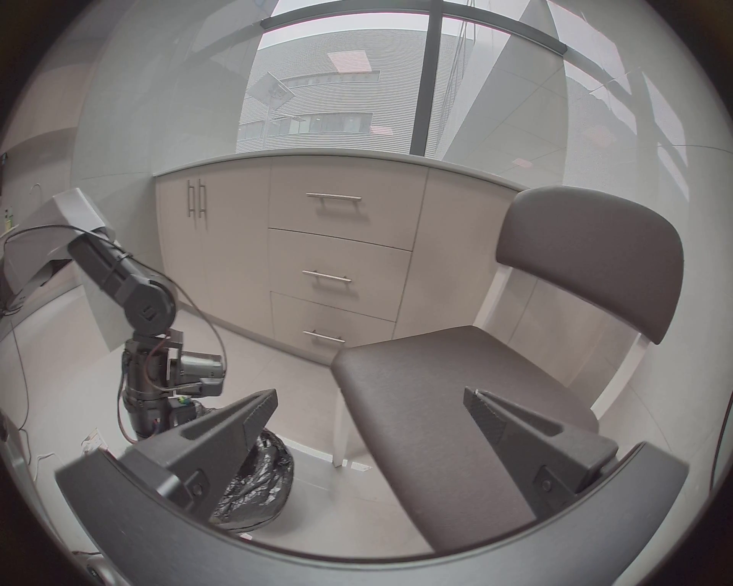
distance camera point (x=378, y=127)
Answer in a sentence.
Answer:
The range from the camera to point (x=378, y=127) is 80 cm.
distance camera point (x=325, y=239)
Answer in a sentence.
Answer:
The range from the camera to point (x=325, y=239) is 55 cm.
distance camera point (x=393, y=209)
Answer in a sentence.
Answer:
The range from the camera to point (x=393, y=209) is 48 cm.
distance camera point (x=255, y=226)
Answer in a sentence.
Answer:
The range from the camera to point (x=255, y=226) is 58 cm.
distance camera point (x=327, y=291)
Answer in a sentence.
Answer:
The range from the camera to point (x=327, y=291) is 61 cm.
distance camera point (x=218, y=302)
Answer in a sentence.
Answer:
The range from the camera to point (x=218, y=302) is 76 cm.
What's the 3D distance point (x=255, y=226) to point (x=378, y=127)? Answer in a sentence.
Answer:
As the crow flies, point (x=255, y=226) to point (x=378, y=127) is 76 cm.
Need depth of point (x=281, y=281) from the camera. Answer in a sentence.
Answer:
Measured from the camera, point (x=281, y=281) is 64 cm away.
